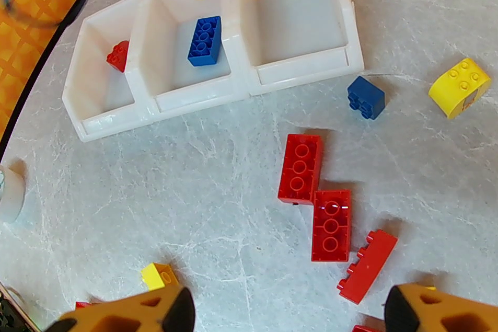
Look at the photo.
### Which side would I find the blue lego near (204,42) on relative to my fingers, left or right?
The blue lego near (204,42)? left.

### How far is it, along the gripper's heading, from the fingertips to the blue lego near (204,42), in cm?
36.7 cm in the pointing direction.

